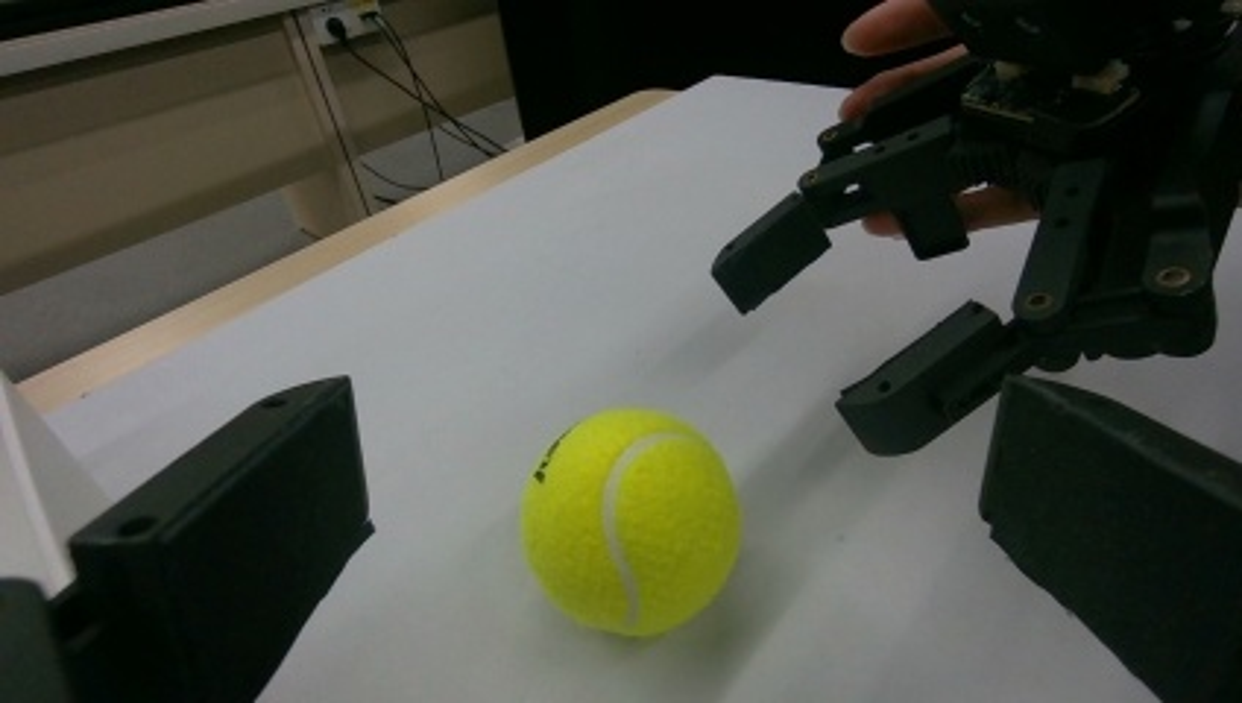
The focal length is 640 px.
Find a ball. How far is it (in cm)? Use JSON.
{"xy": [631, 519], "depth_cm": 16.9}
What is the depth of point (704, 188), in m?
0.474
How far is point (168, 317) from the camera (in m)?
0.442
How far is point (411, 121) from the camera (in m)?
1.428
